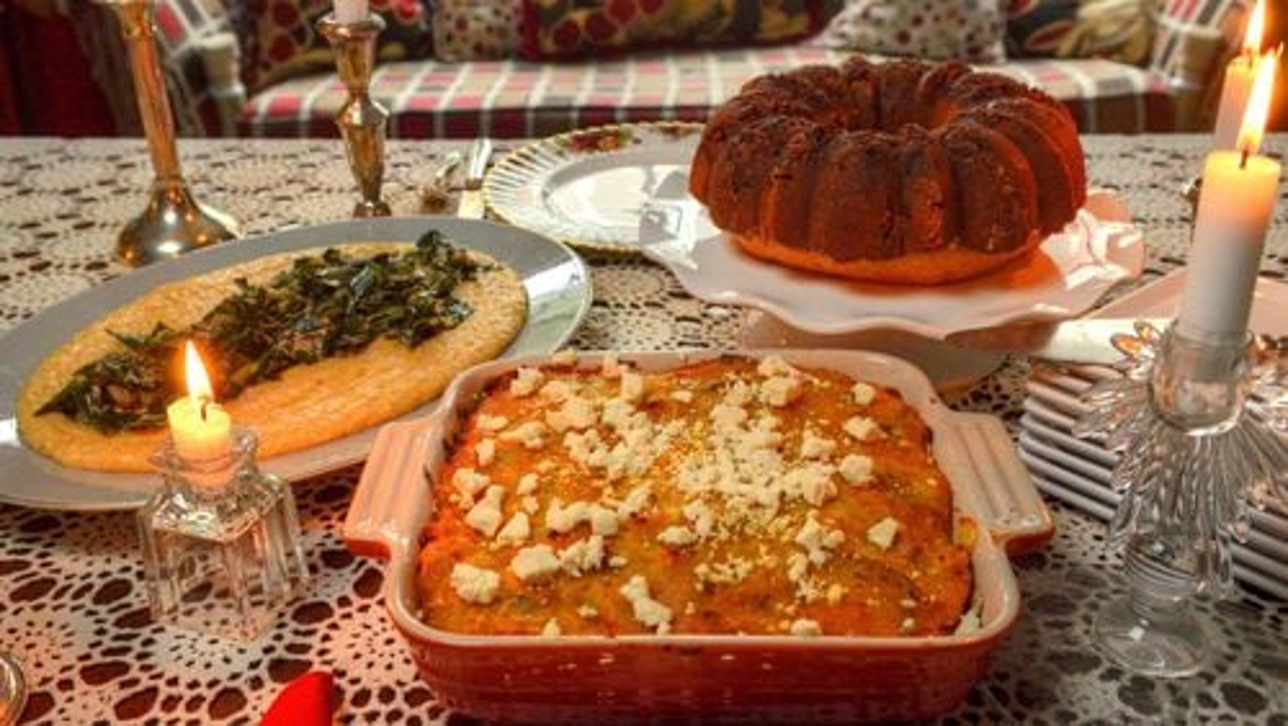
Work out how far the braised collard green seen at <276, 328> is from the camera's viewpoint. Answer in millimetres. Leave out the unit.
1129

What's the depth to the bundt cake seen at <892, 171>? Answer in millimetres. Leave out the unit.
1038

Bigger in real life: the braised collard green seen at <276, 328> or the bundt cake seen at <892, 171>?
braised collard green

